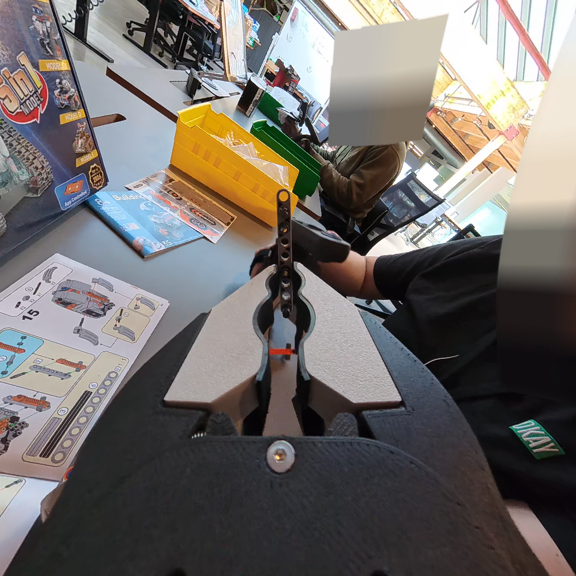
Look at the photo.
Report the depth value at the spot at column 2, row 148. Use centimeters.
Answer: about 20 centimeters
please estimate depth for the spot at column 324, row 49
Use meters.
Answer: about 2.96 meters
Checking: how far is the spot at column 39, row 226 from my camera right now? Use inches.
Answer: about 10 inches
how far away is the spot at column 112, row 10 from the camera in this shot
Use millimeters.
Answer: about 3549 millimeters
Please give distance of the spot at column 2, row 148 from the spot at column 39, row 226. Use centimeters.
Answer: about 7 centimeters
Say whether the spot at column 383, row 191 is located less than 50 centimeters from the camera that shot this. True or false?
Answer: false
